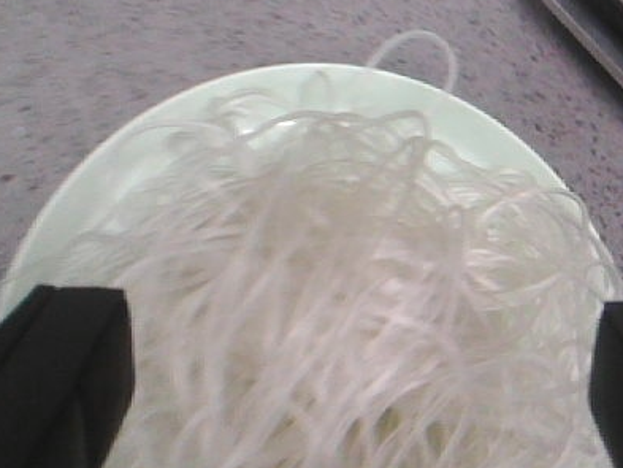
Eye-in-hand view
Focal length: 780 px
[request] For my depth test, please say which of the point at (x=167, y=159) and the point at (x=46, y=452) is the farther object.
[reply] the point at (x=167, y=159)
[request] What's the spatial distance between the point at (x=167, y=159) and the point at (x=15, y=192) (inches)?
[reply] around 1.9 inches
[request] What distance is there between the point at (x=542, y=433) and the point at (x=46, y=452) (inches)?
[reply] around 5.2 inches
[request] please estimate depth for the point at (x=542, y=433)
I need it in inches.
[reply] around 7.2 inches
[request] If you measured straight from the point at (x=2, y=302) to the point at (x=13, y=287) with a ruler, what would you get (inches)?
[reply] around 0.2 inches
